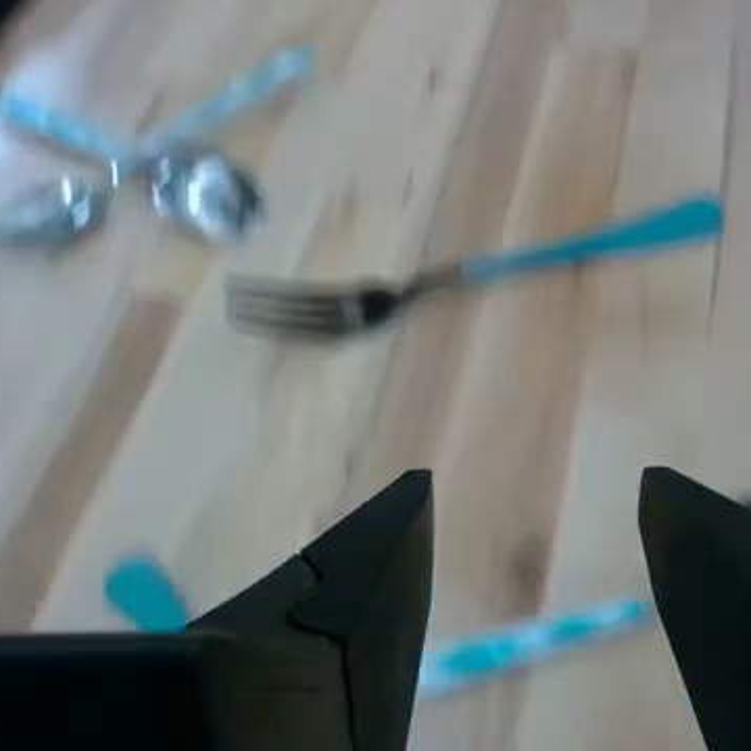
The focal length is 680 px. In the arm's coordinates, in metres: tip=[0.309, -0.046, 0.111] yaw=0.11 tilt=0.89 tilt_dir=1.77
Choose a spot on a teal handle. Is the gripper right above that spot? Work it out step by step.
Teal handle: pixel (537, 639)
Where the gripper would land: (552, 634)
Error right in the image ≈ -0.005 m
Error up in the image ≈ -0.001 m
Image right, in the arm's axes = (cos(yaw), sin(yaw)) = (cos(0.11), sin(0.11)) = (0.994, 0.110)
Image up, in the arm's axes = (-sin(yaw), cos(yaw)) = (-0.110, 0.994)
Move = error right × image right + error up × image up = -0.005 × (0.994, 0.110) + (-0.001) × (-0.110, 0.994) = (-0.005, -0.002) m
Target = tip + move = (0.309, -0.046) + (-0.005, -0.002) = (0.304, -0.048) m
Length of the move = √((-0.005)² + (-0.002)²) = 0.005 m
Lined up (within 0.02 m)? 0.005 < 0.02, so yes
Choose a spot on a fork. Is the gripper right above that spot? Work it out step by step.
Fork: pixel (426, 286)
Where the gripper would land: (552, 634)
Error right in the image ≈ -0.045 m
Error up in the image ≈ 0.140 m
Image right, in the arm's axes = (cos(yaw), sin(yaw)) = (cos(0.11), sin(0.11)) = (0.994, 0.110)
Image up, in the arm's axes = (-sin(yaw), cos(yaw)) = (-0.110, 0.994)
Move = error right × image right + error up × image up = -0.045 × (0.994, 0.110) + 0.140 × (-0.110, 0.994) = (-0.060, 0.134) m
Target = tip + move = (0.309, -0.046) + (-0.060, 0.134) = (0.249, 0.088) m
Length of the move = √((-0.060)² + 0.134²) = 0.147 m
Lined up (within 0.02 m)? 0.147 ≥ 0.02, so no
